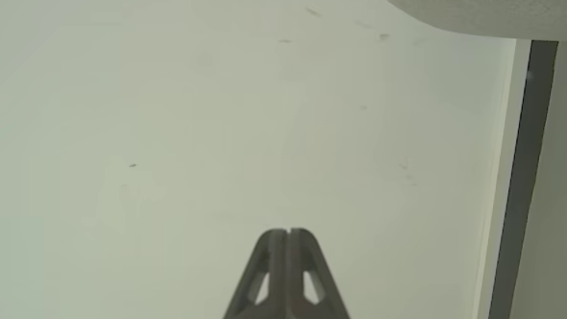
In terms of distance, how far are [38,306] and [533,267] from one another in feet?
2.524

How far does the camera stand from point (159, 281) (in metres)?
0.706

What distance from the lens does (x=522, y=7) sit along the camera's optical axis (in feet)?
0.914

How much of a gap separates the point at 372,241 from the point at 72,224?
0.435 metres

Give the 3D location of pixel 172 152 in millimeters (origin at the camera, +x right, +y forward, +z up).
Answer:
(-147, 650, 9)

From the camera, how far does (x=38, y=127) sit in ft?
2.049

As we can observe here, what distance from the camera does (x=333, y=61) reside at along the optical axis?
630 millimetres

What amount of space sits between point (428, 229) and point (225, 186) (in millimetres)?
315

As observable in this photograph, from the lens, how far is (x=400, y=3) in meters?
0.444

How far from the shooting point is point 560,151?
2.160 feet

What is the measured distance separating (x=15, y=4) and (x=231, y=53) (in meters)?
0.249

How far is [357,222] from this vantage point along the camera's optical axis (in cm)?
70.2

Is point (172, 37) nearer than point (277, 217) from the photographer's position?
Yes

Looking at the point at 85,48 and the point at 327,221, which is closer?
the point at 85,48

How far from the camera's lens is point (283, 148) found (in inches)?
25.98

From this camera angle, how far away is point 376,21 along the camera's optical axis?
2.032 ft

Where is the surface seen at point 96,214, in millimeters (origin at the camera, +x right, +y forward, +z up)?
(-259, 667, -77)

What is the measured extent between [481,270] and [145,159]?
0.549 meters

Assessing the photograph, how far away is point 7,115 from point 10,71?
5.5 centimetres

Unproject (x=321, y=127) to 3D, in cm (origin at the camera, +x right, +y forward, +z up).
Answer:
(5.3, 65.5, 4.4)
